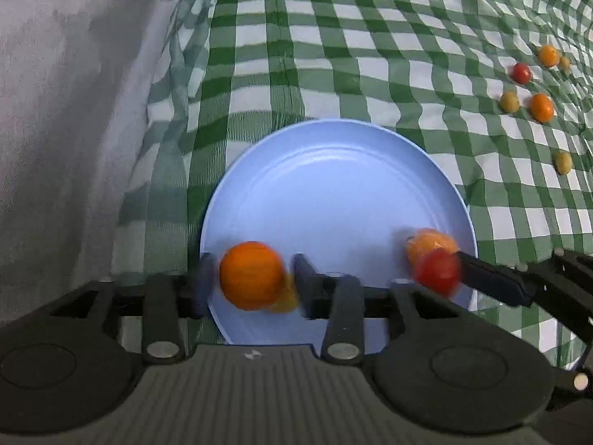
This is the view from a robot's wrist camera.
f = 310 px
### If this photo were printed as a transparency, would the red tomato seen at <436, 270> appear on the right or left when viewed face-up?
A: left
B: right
B

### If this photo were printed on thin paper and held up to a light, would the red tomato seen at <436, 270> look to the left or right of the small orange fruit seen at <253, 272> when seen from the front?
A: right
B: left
A

